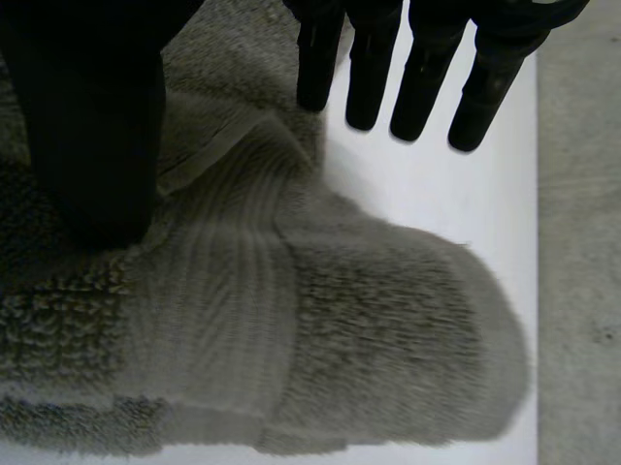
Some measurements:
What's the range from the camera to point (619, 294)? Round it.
Its depth is about 18 in.
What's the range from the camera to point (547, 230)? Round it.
Its depth is about 21 in.
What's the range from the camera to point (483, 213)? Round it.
Its depth is about 16 in.
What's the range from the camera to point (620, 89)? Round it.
Its depth is about 21 in.
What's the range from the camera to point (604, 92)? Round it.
Its depth is about 21 in.
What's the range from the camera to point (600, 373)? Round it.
Its depth is about 18 in.
